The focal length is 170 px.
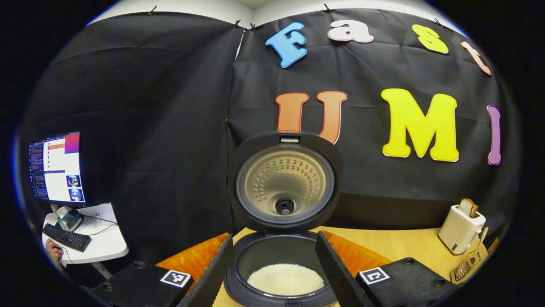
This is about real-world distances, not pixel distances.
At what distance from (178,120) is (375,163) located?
0.867 meters

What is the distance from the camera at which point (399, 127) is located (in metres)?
0.457

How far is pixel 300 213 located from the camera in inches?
12.92

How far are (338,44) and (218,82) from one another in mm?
641

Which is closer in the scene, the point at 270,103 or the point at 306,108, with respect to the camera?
the point at 306,108

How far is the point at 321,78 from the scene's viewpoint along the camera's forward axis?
63.7 centimetres

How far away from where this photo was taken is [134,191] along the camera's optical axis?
58.0 centimetres

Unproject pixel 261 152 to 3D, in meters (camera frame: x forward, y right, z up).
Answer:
(0.286, -0.019, 0.003)

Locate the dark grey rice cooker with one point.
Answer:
[279,304]

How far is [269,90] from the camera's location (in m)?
0.766

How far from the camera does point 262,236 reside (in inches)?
12.26

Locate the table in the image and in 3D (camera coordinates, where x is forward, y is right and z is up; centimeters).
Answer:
[404,244], at (36.2, 46.0, -34.4)

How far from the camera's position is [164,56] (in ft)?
1.838

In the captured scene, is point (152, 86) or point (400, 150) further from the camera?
point (152, 86)

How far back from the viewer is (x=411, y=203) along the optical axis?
43.3cm

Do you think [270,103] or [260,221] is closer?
[260,221]

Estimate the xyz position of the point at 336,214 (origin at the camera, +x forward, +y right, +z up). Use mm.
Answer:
(600, 258, -277)

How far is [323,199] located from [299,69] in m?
0.669

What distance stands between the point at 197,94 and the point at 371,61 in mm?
812
